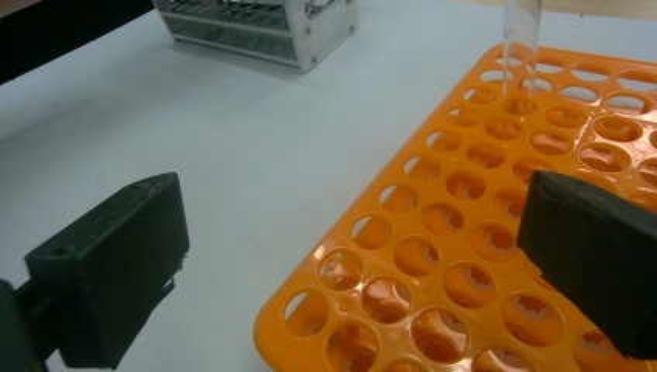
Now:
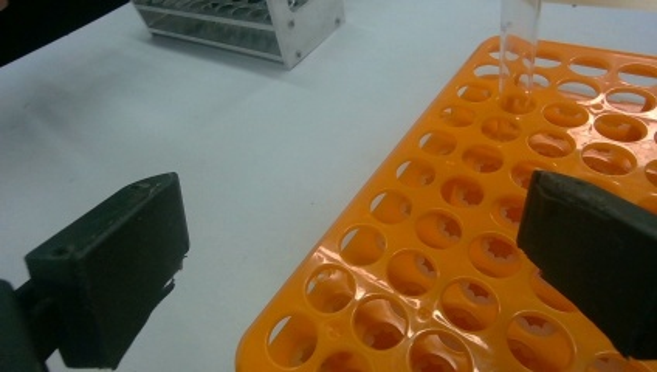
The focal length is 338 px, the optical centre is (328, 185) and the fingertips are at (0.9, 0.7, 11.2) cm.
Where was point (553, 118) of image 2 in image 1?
[555, 120]
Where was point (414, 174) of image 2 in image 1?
[422, 169]
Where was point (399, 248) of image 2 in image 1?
[405, 234]
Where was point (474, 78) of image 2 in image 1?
[481, 82]
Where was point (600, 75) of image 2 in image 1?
[600, 80]
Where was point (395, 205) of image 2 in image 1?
[404, 197]
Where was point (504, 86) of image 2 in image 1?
[508, 89]
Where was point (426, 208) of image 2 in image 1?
[432, 199]
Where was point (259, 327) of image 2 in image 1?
[276, 302]
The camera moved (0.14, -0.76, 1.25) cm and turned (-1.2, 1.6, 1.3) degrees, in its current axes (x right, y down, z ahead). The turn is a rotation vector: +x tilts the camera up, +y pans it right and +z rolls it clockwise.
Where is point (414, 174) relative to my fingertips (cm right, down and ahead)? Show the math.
Match in image 1: (422, 169)
Lens distortion: small
With the camera's turn undone = (422, 169) rotated by (1.2, -1.6, -1.3) degrees = (412, 160)
Parallax in y = 160 - 174 = -14 px
Pixels from centre = 160 - 185 = -25 px
Depth = (focal length * move down - pixels from centre * move ahead) / parallax = (338 * (-0.76) - (-25) * 1.25) / (-14) = (-256.88 - (-31.25)) / (-14) = -225.63 / (-14) = 16.1 cm
Right of the camera = (x - centre x) * depth / focal length = (414 - 328) * 16.1 / 338 = 4.1 cm
Down from the camera = (y - centre y) * depth / focal length = (174 - 185) * 16.1 / 338 = -0.5 cm
From the fingertips = (right, down, depth) - fingertips = (4.1, -0.5, 16.1) - (0.9, 0.7, 11.2) = (3.2, -1.2, 4.9) cm
If I closed now, would that point be between the fingertips? no
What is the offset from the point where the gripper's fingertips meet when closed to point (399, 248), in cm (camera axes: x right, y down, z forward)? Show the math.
Match in image 1: (405, 234)
Lens distortion: small
With the camera's turn undone = (405, 234) rotated by (1.2, -1.6, -1.3) degrees = (396, 225)
Parallax in y = 225 - 248 = -23 px
Pixels from centre = 225 - 185 = 40 px
Depth = (focal length * move down - pixels from centre * move ahead) / parallax = (338 * (-0.76) - 40 * 1.25) / (-23) = (-256.88 - 50) / (-23) = -306.88 / (-23) = 13.3 cm
Right of the camera = (x - centre x) * depth / focal length = (399 - 328) * 13.3 / 338 = 2.8 cm
Down from the camera = (y - centre y) * depth / focal length = (248 - 185) * 13.3 / 338 = 2.5 cm
From the fingertips = (right, down, depth) - fingertips = (2.8, 2.5, 13.3) - (0.9, 0.7, 11.2) = (1.9, 1.8, 2.1) cm
If I closed now, would that point be between the fingertips? no
